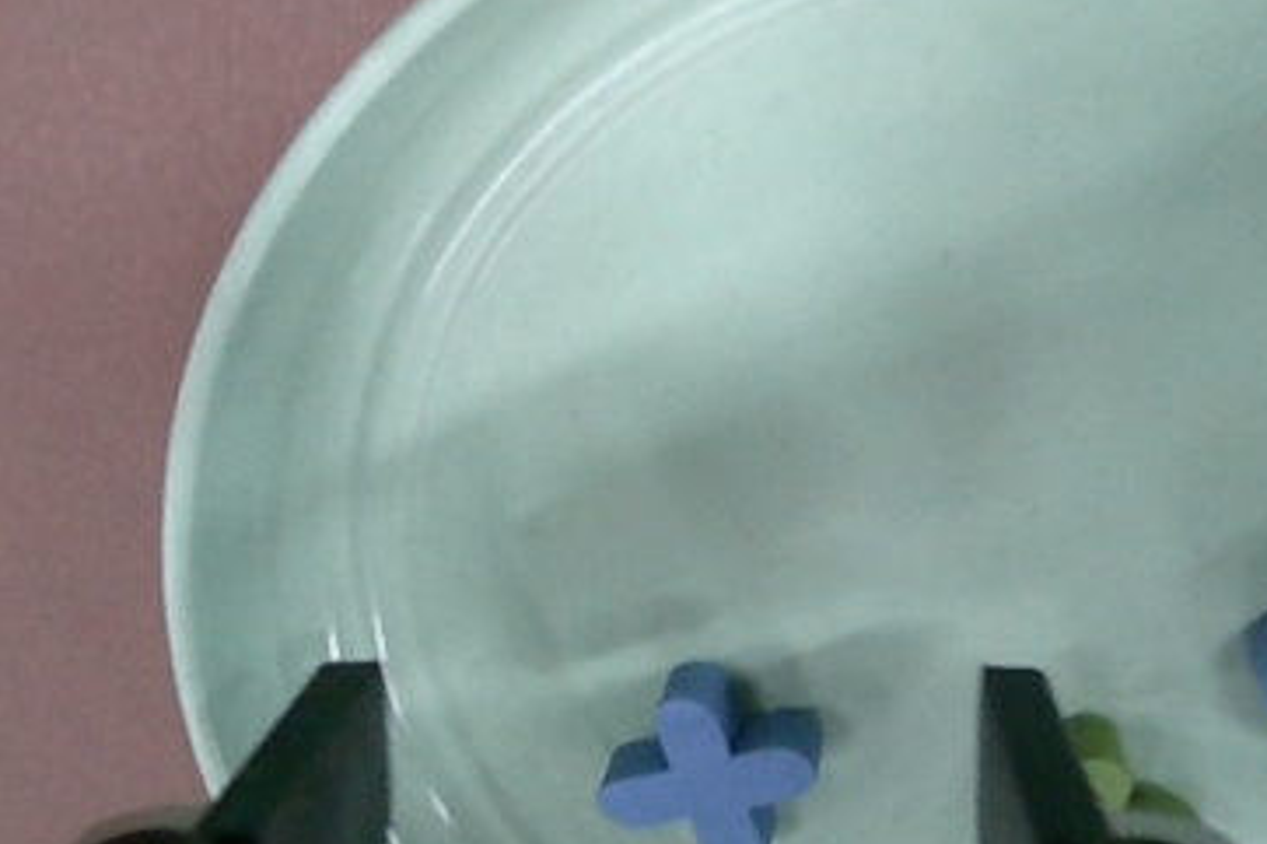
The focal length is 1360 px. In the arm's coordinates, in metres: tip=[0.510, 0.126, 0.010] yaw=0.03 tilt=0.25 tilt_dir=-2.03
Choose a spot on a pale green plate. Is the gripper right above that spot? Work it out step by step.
Pale green plate: pixel (1006, 204)
Going straight down, the gripper lands at: (688, 731)
Error right in the picture ≈ 0.037 m
Error up in the picture ≈ 0.068 m
Picture right, in the arm's axes = (cos(yaw), sin(yaw)) = (cos(0.03), sin(0.03)) = (1.000, 0.030)
Picture up, in the arm's axes = (-sin(yaw), cos(yaw)) = (-0.030, 1.000)
Move = error right × picture right + error up × picture up = 0.037 × (1.000, 0.030) + 0.068 × (-0.030, 1.000) = (0.035, 0.069) m
Goal = tip + move = (0.510, 0.126) + (0.035, 0.069) = (0.545, 0.195) m
Distance to move = √(0.035² + 0.069²) = 0.077 m
Lined up (within 0.02 m)? 0.077 ≥ 0.02, so no
